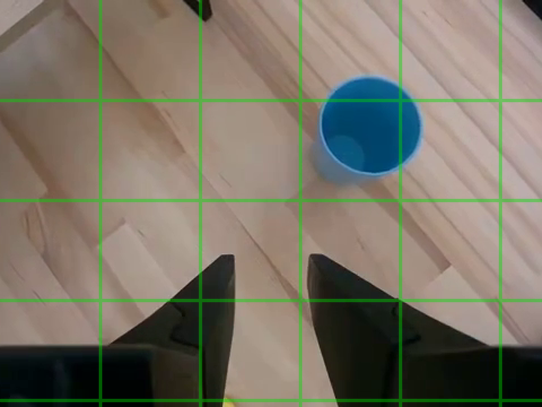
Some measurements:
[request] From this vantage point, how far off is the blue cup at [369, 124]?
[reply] 35.2cm
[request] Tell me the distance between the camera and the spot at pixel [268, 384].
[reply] 35.1cm
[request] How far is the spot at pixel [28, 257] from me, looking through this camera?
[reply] 35.8cm
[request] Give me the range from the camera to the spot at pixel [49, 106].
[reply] 38.0cm
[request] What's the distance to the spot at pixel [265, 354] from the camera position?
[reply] 35.5cm
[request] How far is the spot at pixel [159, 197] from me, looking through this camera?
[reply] 37.2cm
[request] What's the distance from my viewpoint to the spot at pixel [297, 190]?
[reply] 37.9cm
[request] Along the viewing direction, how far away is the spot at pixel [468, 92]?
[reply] 40.2cm
